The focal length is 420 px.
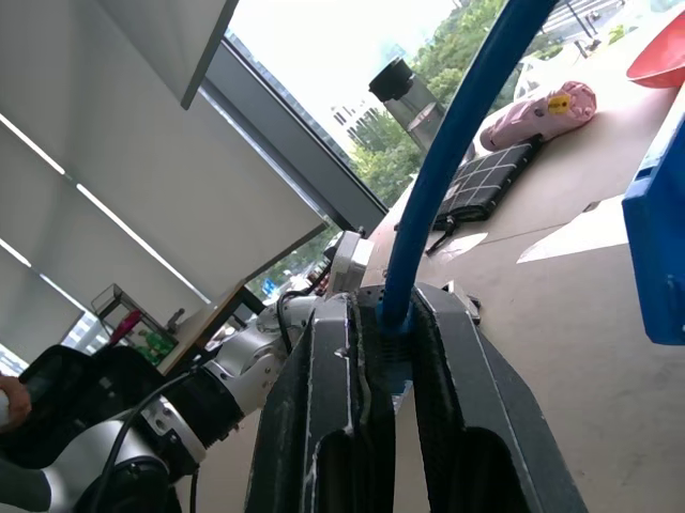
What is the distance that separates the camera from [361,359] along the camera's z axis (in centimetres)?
7.1

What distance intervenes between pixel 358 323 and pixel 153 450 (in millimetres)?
282

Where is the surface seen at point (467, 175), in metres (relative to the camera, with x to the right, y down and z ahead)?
(0.165, -0.102, 0.532)

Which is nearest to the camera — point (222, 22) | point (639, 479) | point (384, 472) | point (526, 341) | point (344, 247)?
point (384, 472)

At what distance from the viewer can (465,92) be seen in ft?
0.216

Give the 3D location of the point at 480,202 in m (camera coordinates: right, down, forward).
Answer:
(0.155, -0.058, 0.455)

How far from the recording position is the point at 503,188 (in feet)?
1.519

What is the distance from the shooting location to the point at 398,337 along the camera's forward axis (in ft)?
0.282

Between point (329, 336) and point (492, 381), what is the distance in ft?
0.090

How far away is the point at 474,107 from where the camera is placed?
6.6cm

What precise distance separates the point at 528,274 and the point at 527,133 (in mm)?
235

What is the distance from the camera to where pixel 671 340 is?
7.02 inches

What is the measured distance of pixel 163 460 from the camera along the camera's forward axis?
0.968 feet

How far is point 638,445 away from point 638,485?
0.65 inches

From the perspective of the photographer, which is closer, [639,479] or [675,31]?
[639,479]

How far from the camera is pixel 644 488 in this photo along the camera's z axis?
6.27 inches

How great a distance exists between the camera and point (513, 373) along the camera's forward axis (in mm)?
67

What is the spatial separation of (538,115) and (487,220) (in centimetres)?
13.0

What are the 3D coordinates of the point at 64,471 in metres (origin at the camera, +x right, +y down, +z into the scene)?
(-0.181, 0.144, 0.277)

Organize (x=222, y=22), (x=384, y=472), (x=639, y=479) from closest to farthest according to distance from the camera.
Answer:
(x=384, y=472), (x=639, y=479), (x=222, y=22)

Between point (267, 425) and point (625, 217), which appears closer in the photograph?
point (267, 425)

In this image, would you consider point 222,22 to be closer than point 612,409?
No

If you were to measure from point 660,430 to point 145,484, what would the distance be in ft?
0.955
